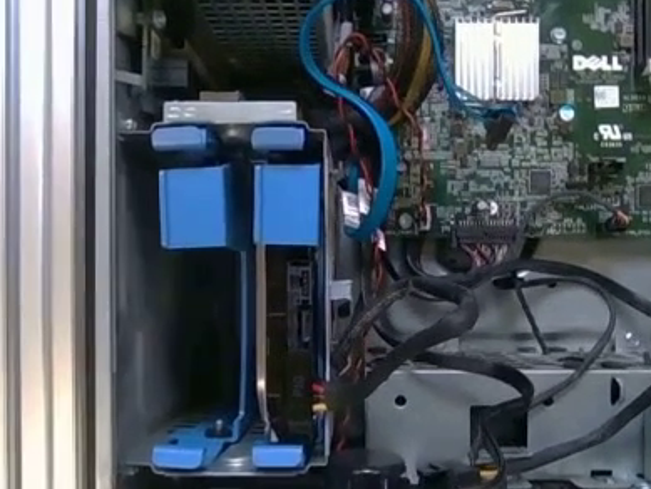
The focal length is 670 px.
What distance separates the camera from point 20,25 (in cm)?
38.2

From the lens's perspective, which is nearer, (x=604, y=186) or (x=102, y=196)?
(x=102, y=196)

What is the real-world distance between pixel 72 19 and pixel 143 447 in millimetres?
263

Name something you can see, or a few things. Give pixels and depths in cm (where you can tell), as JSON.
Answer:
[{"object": "green board", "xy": [615, 108], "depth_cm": 35.2}, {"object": "blue cable", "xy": [387, 154]}, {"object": "disk", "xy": [290, 210], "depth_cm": 21.9}]

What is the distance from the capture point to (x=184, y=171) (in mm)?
220

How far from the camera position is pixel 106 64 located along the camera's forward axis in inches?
8.35

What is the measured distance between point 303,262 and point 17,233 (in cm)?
22.1

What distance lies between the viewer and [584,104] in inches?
13.90

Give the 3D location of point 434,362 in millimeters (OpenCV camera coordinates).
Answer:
(45, 49, 271)

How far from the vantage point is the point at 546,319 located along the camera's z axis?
35.6cm

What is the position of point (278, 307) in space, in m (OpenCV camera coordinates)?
(-0.016, 0.021, 0.221)

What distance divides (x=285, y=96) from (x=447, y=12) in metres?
0.096

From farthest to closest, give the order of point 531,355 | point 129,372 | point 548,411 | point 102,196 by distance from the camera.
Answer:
point 531,355 > point 548,411 > point 129,372 > point 102,196

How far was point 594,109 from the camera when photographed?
0.353 meters

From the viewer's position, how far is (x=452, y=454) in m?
0.266

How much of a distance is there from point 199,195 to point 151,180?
0.034 m

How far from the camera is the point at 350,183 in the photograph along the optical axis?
293 mm

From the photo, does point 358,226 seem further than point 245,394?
Yes
